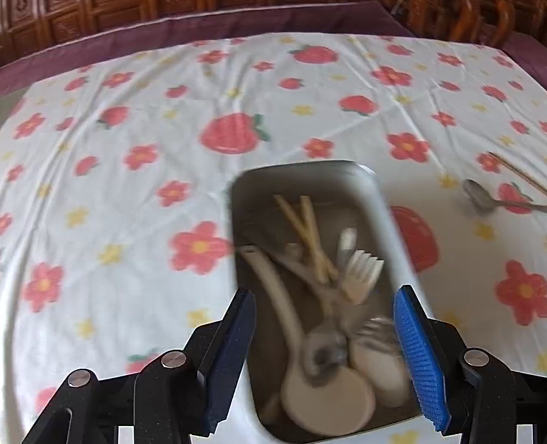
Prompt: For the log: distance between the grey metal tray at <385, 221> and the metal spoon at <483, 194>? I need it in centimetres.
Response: 15.6 centimetres

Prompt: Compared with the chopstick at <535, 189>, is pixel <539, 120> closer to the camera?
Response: no

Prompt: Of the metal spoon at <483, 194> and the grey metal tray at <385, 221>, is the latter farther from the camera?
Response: no

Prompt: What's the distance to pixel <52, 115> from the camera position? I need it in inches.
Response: 17.9 inches

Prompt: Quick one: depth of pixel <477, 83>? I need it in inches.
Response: 18.8 inches

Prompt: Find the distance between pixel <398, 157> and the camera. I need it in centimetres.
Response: 35.8 centimetres

